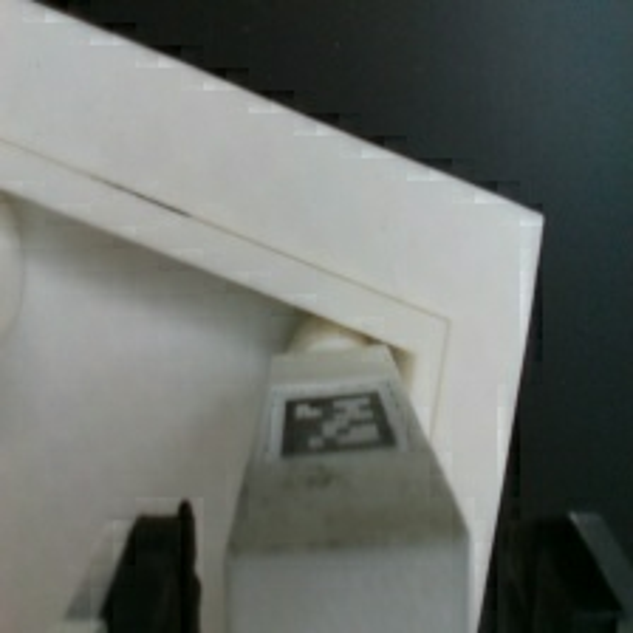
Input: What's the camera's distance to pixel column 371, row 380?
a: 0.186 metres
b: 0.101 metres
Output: b: 0.101 metres
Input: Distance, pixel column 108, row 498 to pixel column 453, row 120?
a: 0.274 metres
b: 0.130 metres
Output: b: 0.130 metres
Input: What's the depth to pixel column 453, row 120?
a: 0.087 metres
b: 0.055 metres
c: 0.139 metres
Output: c: 0.139 metres
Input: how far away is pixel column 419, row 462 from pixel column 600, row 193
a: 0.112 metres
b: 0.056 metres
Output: a: 0.112 metres
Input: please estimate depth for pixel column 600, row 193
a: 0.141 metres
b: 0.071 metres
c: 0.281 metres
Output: a: 0.141 metres
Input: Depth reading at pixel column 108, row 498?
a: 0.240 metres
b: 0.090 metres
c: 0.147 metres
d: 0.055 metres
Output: c: 0.147 metres
